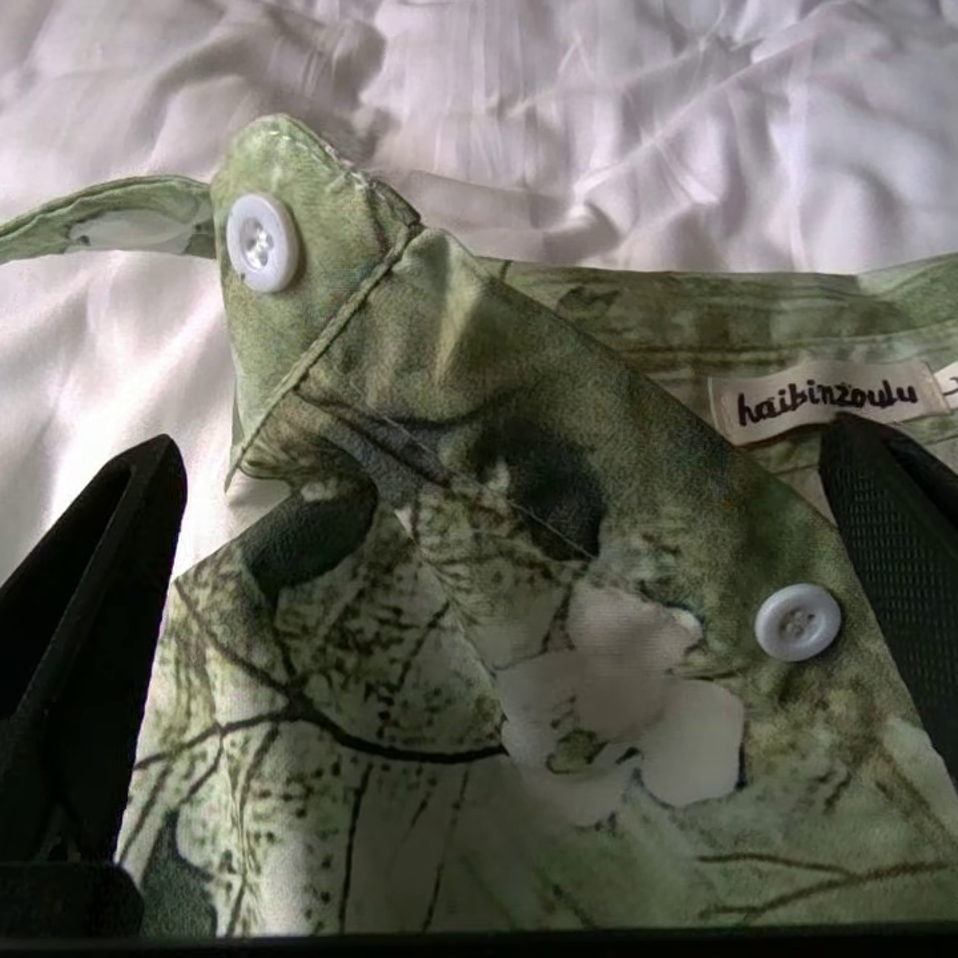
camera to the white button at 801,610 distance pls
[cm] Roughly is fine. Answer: ~12 centimetres
